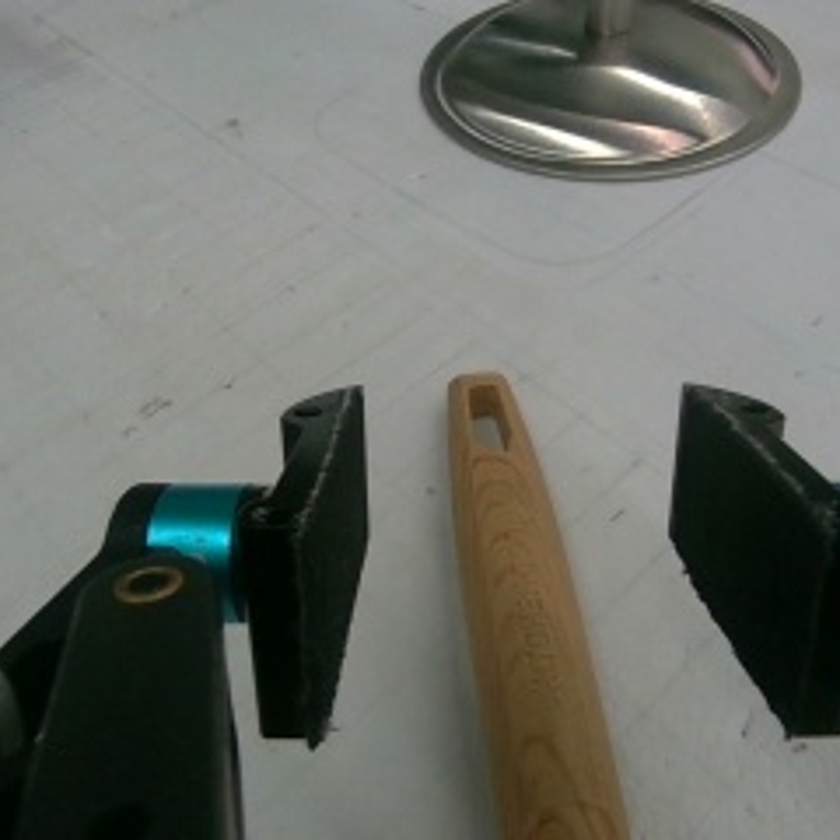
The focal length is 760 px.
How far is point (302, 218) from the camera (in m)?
0.259
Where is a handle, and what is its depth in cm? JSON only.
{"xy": [516, 593], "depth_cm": 15.3}
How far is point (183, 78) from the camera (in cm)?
32.8
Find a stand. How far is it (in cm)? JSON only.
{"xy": [614, 82], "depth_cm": 28.0}
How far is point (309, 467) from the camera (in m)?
0.085
